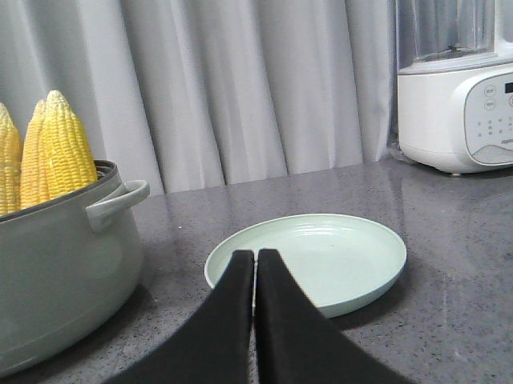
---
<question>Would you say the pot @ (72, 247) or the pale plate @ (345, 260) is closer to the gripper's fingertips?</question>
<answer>The pot</answer>
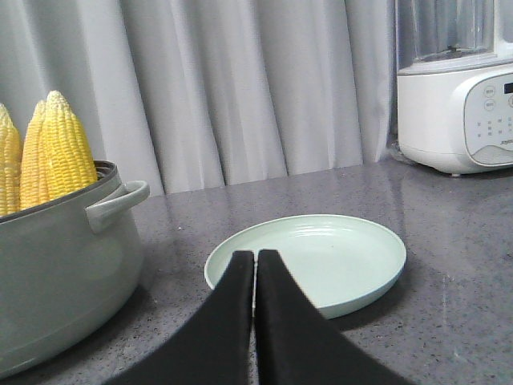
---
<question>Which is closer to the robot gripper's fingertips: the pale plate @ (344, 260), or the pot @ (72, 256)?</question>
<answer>The pot</answer>
